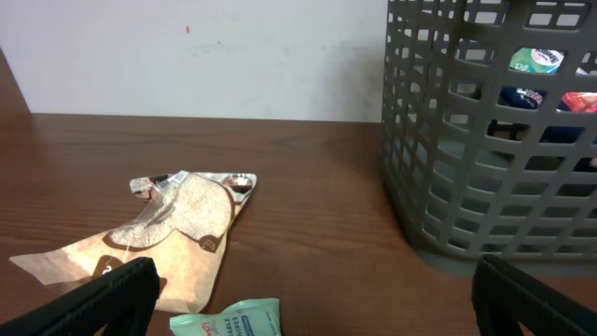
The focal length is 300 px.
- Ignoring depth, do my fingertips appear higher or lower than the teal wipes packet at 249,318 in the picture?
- Higher
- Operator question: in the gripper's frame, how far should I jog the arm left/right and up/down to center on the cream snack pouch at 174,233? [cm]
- 12.9 cm left; 12.4 cm down
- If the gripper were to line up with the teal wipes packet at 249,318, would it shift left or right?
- Left
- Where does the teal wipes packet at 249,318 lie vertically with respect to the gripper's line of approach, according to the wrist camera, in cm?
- 12.8 cm down
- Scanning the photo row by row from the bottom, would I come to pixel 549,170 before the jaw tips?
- No
